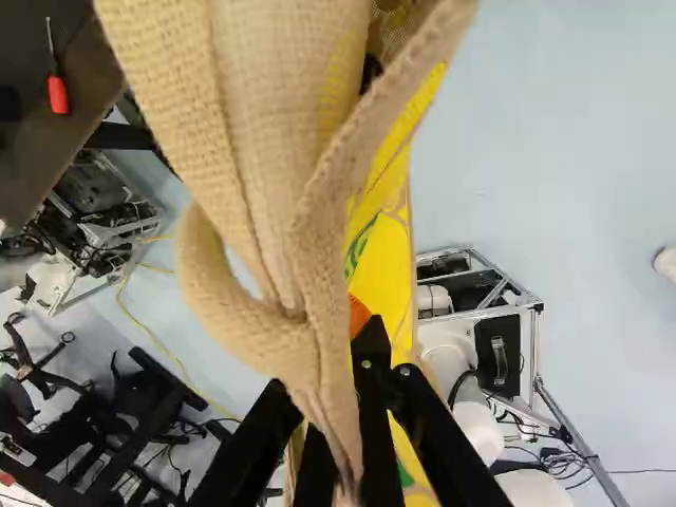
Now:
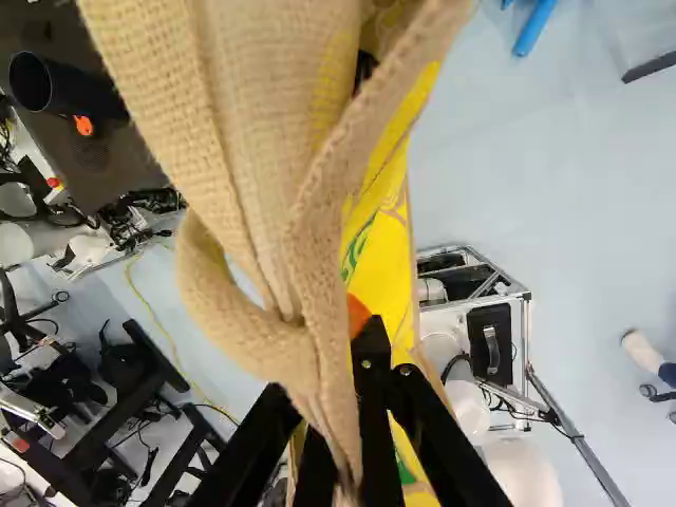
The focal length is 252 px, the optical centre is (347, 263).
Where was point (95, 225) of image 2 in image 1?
[51, 250]
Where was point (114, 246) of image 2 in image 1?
[77, 269]
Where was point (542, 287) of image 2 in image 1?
[543, 220]
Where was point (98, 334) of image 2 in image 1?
[110, 368]
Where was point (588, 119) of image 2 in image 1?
[547, 18]
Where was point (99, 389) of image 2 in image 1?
[124, 421]
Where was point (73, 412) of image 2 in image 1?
[105, 447]
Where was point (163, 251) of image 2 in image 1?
[146, 273]
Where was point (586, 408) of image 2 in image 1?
[626, 345]
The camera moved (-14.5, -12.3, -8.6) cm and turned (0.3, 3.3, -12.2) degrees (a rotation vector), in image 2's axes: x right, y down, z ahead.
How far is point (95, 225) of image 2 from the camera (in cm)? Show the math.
Match in image 1: (51, 250)
Lens distortion: too large to triangulate
Depth by eye ≈ 84.0 cm
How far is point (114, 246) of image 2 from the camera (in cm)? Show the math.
Match in image 1: (77, 269)
Lens distortion: too large to triangulate
Depth by eye ≈ 90.7 cm
